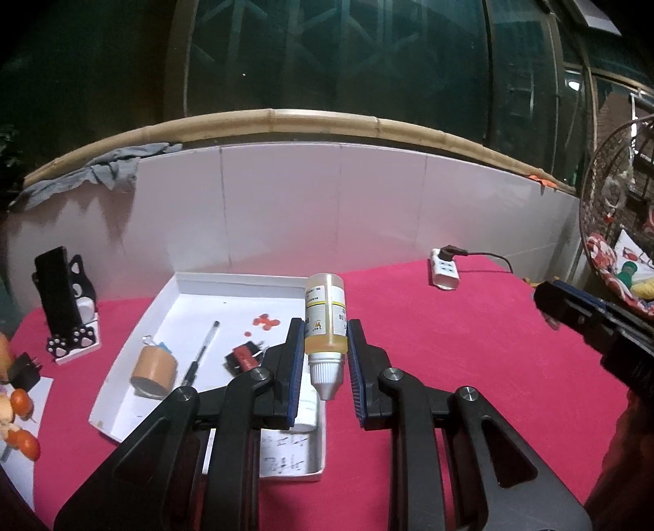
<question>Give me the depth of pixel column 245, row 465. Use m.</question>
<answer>Pixel column 245, row 465 sits about 0.044 m away.</answer>
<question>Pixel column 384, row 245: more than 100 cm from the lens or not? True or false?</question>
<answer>false</answer>
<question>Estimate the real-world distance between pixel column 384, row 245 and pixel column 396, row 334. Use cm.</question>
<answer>Looks like 21.4 cm.</answer>
